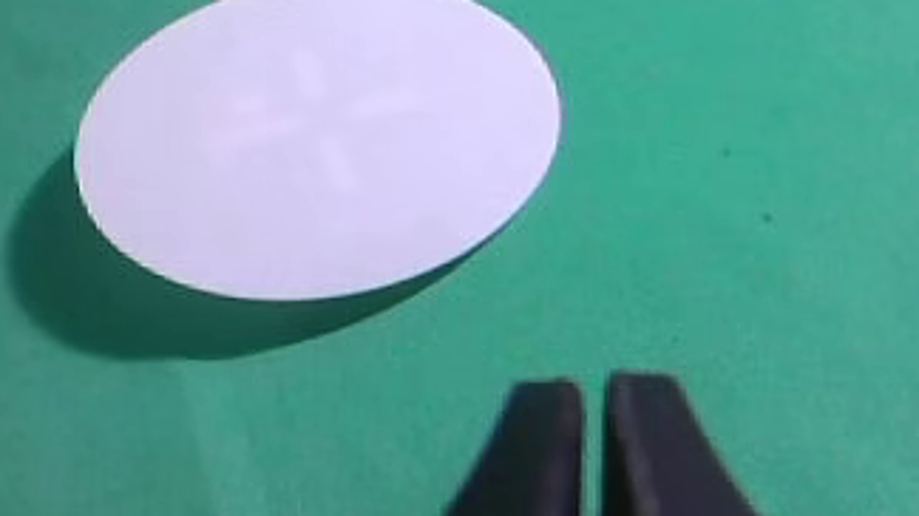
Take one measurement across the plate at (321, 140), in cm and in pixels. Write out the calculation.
Real span ≈ 9.9 cm
Edges: (78, 138), (560, 138)
Span in the image = 560 - 78 = 482 px
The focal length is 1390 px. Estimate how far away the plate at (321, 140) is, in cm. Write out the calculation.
Depth = focal length * real span / span in the image = 1390 * 9.9 / 482 = 28.5 cm
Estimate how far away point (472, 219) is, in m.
0.260
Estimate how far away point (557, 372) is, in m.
0.241
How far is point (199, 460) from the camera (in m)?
0.238
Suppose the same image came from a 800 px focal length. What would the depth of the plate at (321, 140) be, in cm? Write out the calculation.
Depth = focal length * real span / span in the image = 800 * 9.9 / 482 = 16.4 cm
